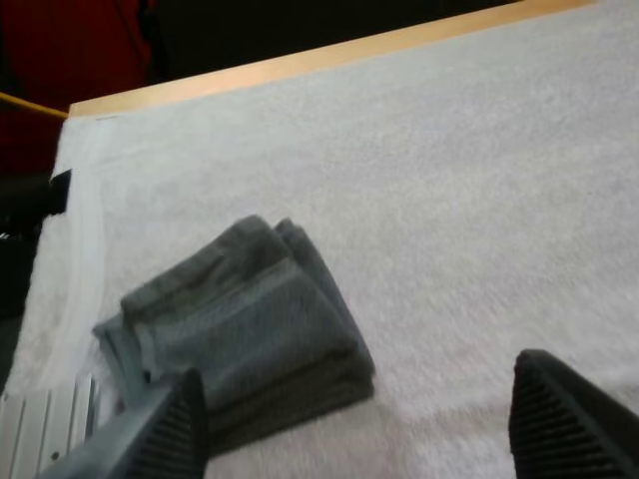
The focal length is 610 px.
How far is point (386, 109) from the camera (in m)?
0.669
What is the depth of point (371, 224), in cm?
54.7
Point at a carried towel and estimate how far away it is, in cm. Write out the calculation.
Location: (252, 311)
Opposite edges: (121, 394), (339, 292)
Apparent size = √((339 - 121)² + (394 - 292)²) = 241 px
True size ≈ 16.3 cm
Distance = focal length · true size / apparent size = 610 · 16.3 / 241 = 41.3 cm
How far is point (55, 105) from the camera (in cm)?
121.3
